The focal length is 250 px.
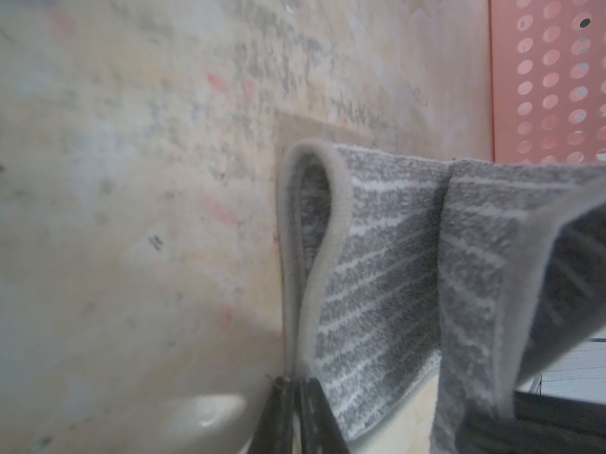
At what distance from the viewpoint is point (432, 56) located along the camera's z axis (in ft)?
0.530

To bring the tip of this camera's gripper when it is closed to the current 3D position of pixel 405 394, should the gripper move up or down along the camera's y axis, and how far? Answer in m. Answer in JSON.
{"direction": "down", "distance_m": 0.030}

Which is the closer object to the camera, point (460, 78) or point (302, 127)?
point (302, 127)

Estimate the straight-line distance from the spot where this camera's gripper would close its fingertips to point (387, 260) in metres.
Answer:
0.061

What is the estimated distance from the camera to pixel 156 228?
62mm

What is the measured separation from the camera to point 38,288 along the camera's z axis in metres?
0.047

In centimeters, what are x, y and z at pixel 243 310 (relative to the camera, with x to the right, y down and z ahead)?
(-1.9, 2.5, 8.0)

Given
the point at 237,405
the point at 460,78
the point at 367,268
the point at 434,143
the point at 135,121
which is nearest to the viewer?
the point at 135,121

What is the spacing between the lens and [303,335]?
8.5 centimetres

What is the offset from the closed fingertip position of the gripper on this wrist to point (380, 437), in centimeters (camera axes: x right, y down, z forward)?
(4.8, 5.2, 4.3)

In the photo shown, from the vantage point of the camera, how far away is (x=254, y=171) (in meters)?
0.081

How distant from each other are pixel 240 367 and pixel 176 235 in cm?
4.5

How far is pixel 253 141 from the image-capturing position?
0.263 ft

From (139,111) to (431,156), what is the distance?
0.161 metres

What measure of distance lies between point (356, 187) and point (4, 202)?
89mm

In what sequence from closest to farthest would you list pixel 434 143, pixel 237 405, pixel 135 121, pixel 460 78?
pixel 135 121 < pixel 237 405 < pixel 434 143 < pixel 460 78

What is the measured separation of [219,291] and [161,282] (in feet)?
0.054

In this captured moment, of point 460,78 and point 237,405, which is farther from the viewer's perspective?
point 460,78

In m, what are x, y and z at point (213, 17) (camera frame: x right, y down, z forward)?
(-0.025, -0.054, 0.070)

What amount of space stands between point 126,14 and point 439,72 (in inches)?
6.84

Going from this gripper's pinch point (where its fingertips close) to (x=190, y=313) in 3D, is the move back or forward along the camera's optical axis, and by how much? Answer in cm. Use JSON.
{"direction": "back", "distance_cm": 2.5}

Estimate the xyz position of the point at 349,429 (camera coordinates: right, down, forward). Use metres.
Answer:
(0.019, 0.077, 0.103)

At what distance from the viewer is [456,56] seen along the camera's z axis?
0.609 ft

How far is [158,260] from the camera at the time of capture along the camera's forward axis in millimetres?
62

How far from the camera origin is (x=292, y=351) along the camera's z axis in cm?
9.1

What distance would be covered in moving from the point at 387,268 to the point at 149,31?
10.9 centimetres

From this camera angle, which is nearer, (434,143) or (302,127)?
(302,127)
